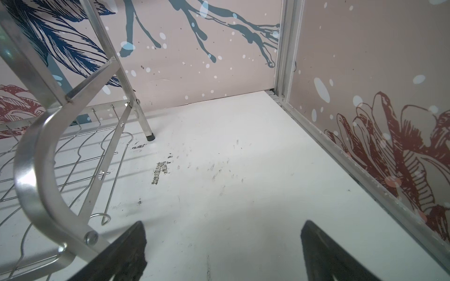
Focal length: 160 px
Aligning the TCP with the dish rack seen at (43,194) requires a shift to the left.
The distance from the camera to the dish rack is 9.2 cm.
In the eye-in-hand camera, the up/down gap between the gripper's aim and the dish rack is 1.9 cm up.
